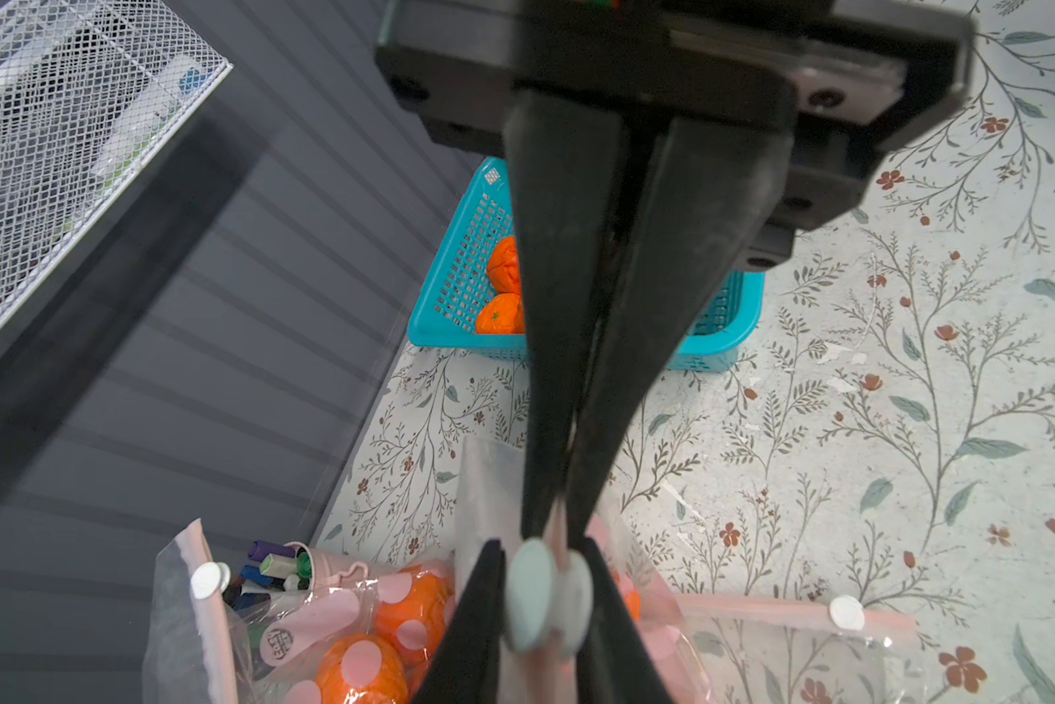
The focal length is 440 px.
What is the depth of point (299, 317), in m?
0.573
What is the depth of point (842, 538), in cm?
28.2
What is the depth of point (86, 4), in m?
0.366
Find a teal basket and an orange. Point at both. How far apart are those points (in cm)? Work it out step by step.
Teal basket: at (456, 292), depth ≈ 51.9 cm
Orange: at (360, 675), depth ≈ 29.6 cm
Difference in the image plane ≈ 25.0 cm
Depth difference = 51.9 - 29.6 = 22.3 cm
Distance = sqrt(difference in the image plane^2 + depth difference^2) = sqrt(25.0^2 + 22.3^2) = 33.5 cm
